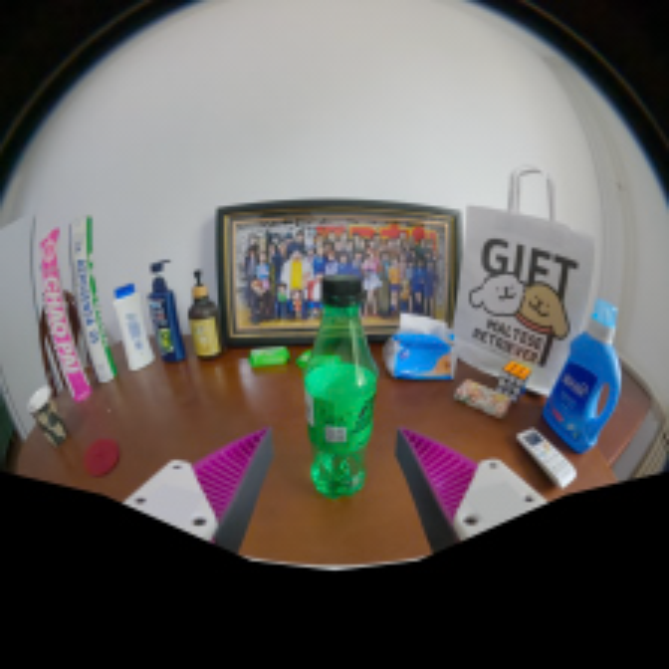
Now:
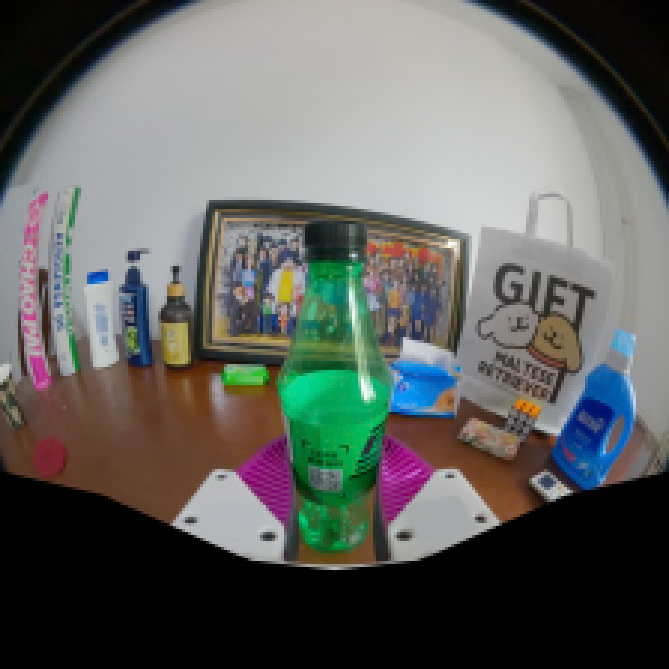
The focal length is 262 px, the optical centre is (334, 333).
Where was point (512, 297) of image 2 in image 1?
[499, 269]
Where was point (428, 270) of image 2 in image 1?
[424, 246]
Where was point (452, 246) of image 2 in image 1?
[445, 222]
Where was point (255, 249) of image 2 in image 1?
[265, 245]
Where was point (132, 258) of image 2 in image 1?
[156, 269]
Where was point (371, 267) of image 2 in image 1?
[371, 249]
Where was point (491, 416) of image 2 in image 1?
[486, 377]
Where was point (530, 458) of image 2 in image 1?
[521, 416]
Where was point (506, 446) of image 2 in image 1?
[496, 405]
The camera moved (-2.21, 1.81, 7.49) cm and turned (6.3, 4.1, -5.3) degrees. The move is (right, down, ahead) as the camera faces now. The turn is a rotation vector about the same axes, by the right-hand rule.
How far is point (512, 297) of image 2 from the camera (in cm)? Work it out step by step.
Match in image 1: (499, 269)
Lens distortion: too large to triangulate
Depth ~ 40.3 cm
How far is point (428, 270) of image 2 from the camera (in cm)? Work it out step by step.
Match in image 1: (424, 246)
Lens distortion: too large to triangulate
Depth ~ 57.3 cm
